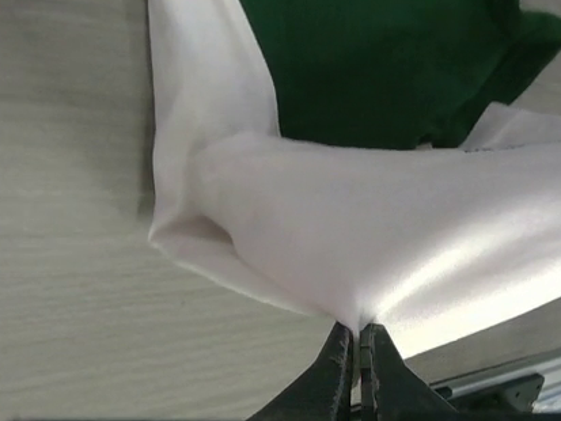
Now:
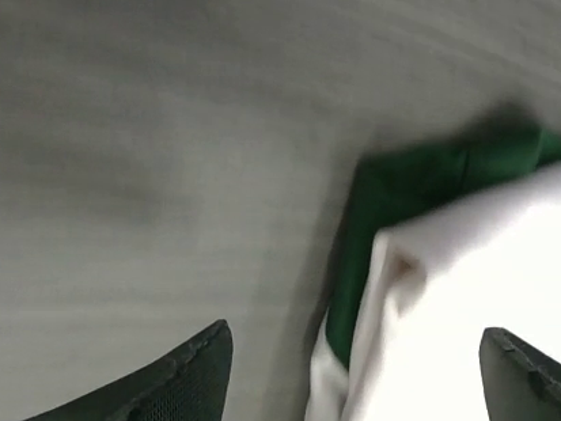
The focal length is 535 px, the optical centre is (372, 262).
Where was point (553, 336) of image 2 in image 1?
out of view
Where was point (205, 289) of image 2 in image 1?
out of view
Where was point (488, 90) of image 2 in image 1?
out of view
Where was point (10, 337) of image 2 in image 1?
out of view
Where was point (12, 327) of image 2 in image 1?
out of view
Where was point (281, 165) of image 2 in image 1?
out of view
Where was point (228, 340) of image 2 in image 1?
on the gripper
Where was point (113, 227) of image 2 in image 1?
out of view
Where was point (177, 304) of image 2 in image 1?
out of view
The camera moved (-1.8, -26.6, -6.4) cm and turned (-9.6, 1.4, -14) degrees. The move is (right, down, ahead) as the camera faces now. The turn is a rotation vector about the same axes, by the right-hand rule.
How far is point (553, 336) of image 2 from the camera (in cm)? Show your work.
Same point in image 1: out of view, so can't triangulate
Estimated depth ~ 26.7 cm
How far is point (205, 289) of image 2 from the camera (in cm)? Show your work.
Same point in image 1: out of view, so can't triangulate
Estimated depth ~ 19.1 cm
